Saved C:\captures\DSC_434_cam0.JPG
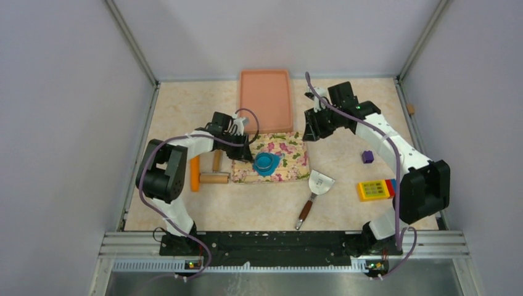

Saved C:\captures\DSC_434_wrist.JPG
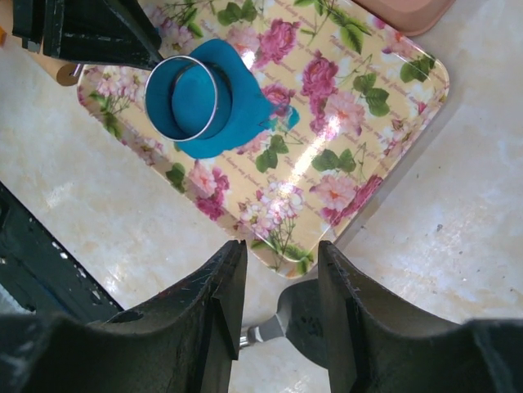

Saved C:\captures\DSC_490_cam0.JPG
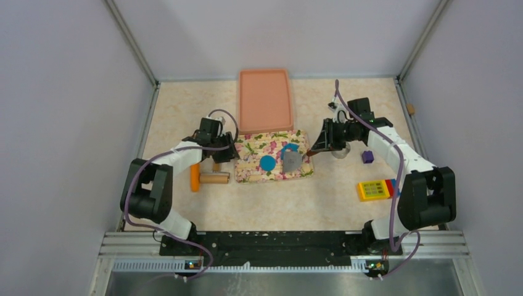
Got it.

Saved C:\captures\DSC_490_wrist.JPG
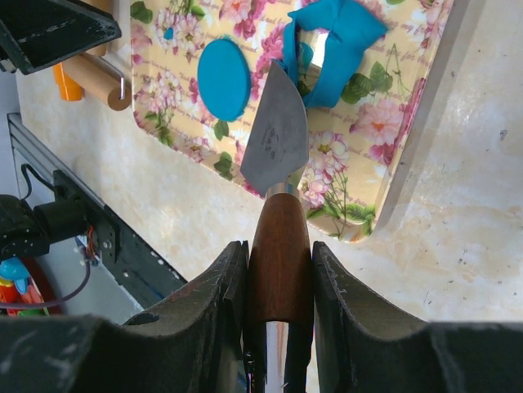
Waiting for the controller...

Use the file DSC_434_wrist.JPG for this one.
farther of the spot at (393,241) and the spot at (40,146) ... the spot at (40,146)
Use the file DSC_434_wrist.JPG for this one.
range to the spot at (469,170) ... 25.4 centimetres
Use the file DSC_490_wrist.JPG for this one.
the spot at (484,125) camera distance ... 19.0 centimetres
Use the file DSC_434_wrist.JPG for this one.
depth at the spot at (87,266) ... 43.3 centimetres
